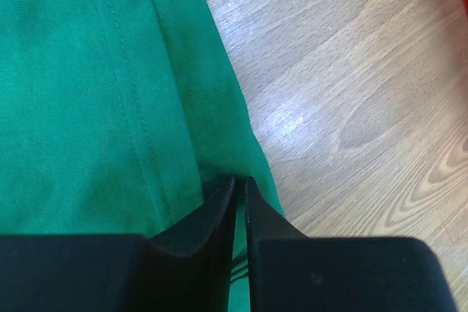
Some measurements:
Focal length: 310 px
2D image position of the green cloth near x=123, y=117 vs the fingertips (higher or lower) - higher
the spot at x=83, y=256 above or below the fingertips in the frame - below
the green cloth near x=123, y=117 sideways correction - left 4.4 centimetres
